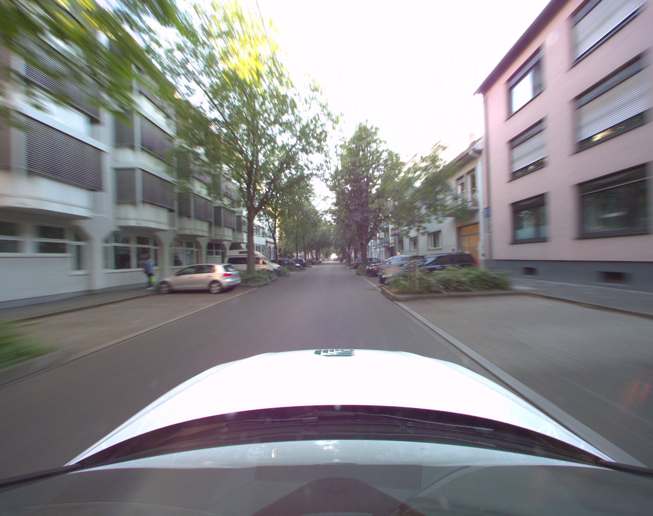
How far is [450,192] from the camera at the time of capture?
8.93 m

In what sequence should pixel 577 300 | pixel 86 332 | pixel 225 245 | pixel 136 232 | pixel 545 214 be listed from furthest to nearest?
pixel 225 245, pixel 136 232, pixel 545 214, pixel 577 300, pixel 86 332

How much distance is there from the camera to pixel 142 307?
8848mm

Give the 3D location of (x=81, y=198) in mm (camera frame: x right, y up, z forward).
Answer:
(-9920, 2279, 9715)

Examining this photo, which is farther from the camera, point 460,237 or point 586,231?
point 460,237

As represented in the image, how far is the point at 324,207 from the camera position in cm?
3186

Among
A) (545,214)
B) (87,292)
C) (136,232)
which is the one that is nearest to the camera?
(545,214)

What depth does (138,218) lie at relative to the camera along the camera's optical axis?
12.5m

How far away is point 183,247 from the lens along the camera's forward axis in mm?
18518

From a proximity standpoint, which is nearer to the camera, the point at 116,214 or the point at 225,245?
the point at 116,214

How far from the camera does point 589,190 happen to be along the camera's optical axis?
27.4 ft

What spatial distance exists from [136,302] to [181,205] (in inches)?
371

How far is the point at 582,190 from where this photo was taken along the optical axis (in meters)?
8.53

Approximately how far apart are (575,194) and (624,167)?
5.30ft

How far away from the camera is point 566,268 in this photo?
914cm

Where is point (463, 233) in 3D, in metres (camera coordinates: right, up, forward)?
(9.50, 1.64, 17.49)

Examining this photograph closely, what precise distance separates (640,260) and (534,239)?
12.7 ft

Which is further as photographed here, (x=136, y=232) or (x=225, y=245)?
(x=225, y=245)

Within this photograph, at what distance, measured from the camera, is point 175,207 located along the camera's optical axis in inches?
600

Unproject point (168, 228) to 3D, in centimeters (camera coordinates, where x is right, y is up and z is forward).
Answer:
(-994, 167, 1492)

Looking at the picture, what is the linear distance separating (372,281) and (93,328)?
40.8 ft

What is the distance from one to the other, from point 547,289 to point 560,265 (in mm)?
2225

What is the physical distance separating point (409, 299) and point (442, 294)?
3.75ft
